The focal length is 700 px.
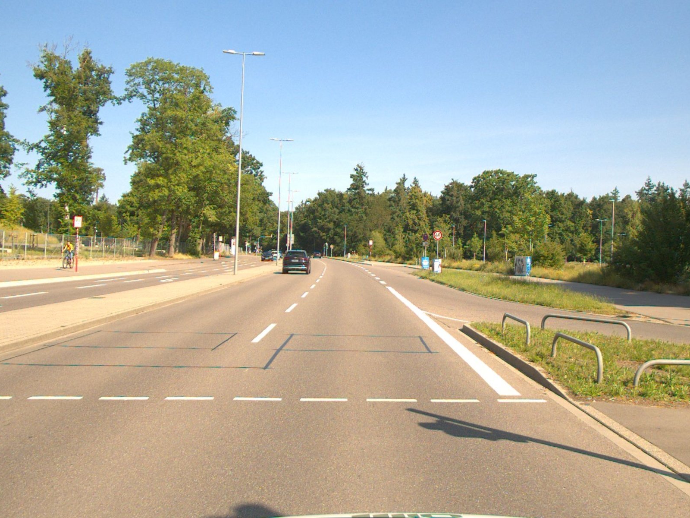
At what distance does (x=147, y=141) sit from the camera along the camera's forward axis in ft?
251

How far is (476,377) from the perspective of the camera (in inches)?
347

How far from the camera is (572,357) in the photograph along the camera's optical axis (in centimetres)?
961

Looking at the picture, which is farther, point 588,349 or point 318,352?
point 318,352

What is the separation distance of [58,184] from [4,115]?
8.27m

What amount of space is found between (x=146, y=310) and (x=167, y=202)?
6210 centimetres

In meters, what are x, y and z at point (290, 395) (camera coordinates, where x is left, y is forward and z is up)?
(0.59, 7.64, -1.42)

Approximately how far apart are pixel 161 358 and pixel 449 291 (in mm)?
21478

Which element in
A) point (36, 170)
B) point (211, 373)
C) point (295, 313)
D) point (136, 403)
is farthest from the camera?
point (36, 170)

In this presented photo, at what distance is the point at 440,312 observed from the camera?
18.4 meters

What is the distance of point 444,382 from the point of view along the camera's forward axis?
847cm

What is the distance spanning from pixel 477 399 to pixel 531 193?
165ft

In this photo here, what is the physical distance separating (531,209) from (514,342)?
150 ft

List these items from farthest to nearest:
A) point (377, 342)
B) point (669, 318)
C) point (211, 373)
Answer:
1. point (669, 318)
2. point (377, 342)
3. point (211, 373)

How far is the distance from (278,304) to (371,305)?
2.68 metres

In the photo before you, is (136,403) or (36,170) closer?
(136,403)

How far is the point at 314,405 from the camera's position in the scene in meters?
7.15

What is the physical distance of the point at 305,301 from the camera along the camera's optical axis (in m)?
21.4

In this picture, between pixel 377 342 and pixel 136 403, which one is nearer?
pixel 136 403

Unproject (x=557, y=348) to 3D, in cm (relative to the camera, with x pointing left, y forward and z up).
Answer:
(-310, 1006, -125)

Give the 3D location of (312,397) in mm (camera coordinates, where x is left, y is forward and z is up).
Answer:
(345, 7500, -1412)

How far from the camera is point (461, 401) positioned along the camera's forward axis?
7.39 meters

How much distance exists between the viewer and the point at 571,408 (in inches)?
279
